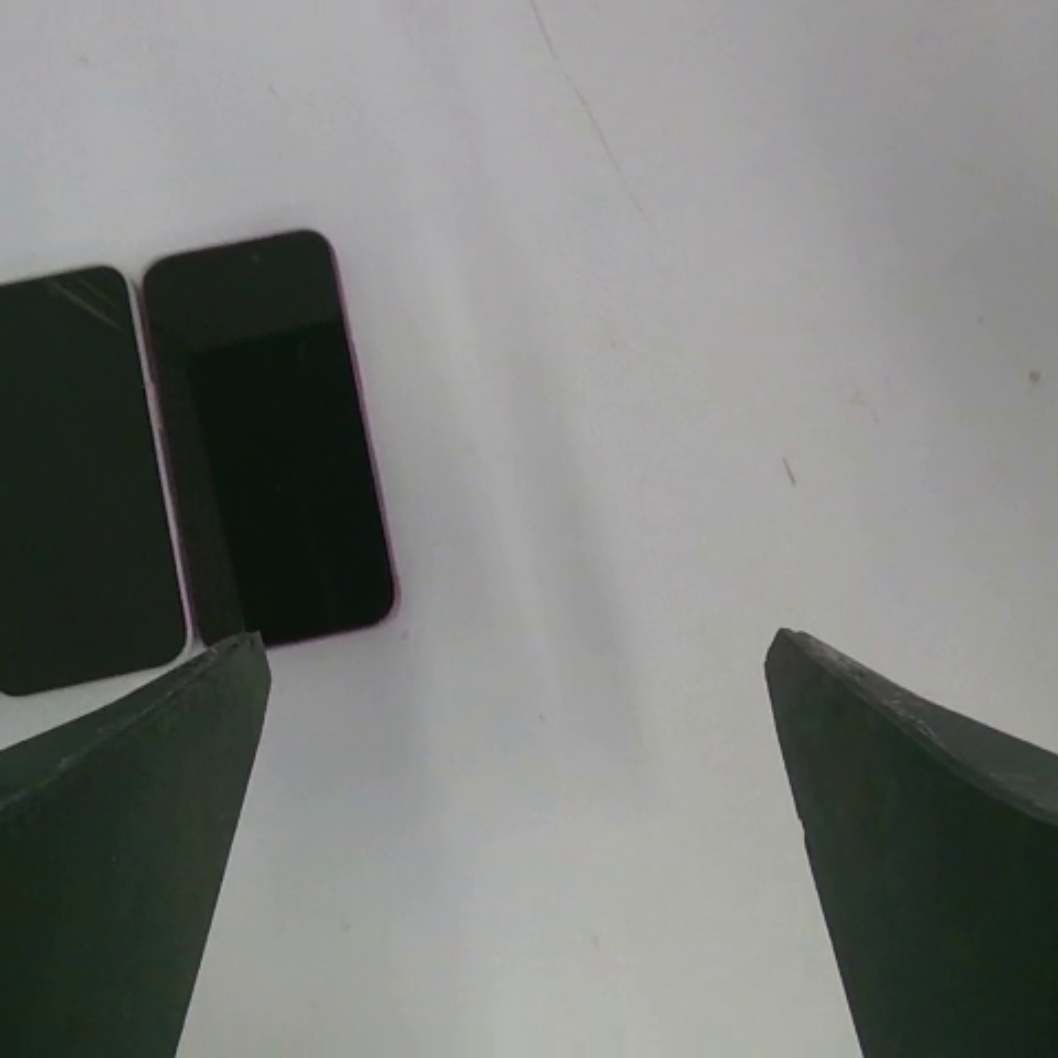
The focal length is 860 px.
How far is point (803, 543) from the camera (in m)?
0.319
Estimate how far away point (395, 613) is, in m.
0.308
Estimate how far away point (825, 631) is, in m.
0.315
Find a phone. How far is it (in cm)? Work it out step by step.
Pixel: (76, 585)
Endpoints: (26, 280), (92, 678)
Size in pixels = √((92 − 26)² + (678 − 280)²) = 403 px
True size ≈ 14.7 cm
Depth = focal length × true size ÷ size in pixels = 860 × 14.7 ÷ 403 = 31.4 cm
